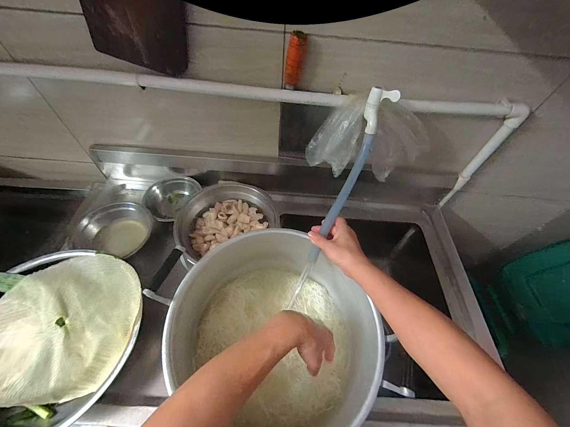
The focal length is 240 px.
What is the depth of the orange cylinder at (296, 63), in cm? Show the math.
Edge pixels: (299, 31), (289, 89)
True size ≈ 12.4 cm
Size in the image = √((299 − 289)² + (89 − 31)²) = 59 px
Distance from the camera = focal length × true size ÷ size in the image = 240 × 12.4 ÷ 59 = 50.4 cm
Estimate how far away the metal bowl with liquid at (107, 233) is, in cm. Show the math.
Edge pixels: (73, 231), (151, 231)
True size ≈ 21.1 cm
Size in the image = 151 − 73 = 78 px
Distance from the camera = focal length × true size ÷ size in the image = 240 × 21.1 ÷ 78 = 64.9 cm
